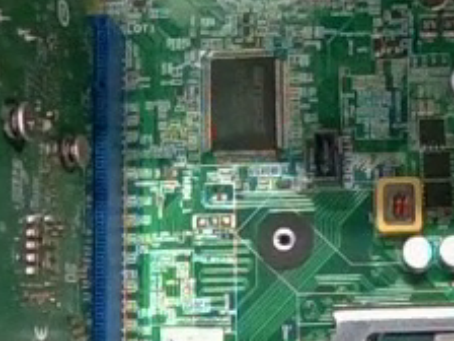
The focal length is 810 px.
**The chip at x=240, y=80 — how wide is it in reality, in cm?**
About 1.6 centimeters.

